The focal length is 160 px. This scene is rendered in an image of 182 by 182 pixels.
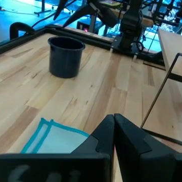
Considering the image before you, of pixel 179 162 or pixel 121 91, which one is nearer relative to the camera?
pixel 179 162

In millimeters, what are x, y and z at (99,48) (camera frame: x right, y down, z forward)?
(40, -187, 726)

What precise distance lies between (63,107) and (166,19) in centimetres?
246.1

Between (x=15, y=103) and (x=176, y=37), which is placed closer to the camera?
(x=15, y=103)

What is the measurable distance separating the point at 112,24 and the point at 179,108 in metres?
0.301

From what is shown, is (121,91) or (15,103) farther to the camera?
(121,91)

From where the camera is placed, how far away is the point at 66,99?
1.301 ft

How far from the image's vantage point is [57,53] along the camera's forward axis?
1.410 ft

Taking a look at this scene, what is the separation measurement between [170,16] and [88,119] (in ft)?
7.688

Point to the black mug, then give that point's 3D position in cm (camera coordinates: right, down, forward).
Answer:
[66, 56], at (-6.3, -8.9, 43.1)

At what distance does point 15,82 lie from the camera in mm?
414

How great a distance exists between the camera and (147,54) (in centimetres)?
71.6

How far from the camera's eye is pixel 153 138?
6.9cm

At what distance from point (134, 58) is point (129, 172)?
2.246ft

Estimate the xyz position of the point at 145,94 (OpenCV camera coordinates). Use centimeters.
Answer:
(16.5, 1.1, 48.4)

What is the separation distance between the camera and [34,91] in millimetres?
397

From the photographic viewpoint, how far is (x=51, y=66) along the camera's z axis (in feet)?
1.534

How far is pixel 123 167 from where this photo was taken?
8.1 centimetres
